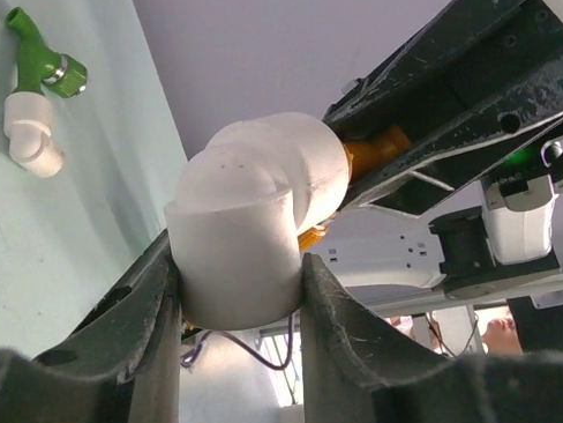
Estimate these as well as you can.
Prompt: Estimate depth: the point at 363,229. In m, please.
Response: 0.872 meters

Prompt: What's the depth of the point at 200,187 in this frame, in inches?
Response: 4.7 inches

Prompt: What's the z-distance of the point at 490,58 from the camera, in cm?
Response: 22.7 centimeters

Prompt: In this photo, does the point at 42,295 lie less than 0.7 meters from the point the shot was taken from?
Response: yes

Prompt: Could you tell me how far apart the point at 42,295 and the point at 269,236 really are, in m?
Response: 0.358 meters

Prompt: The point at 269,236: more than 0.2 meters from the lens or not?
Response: no

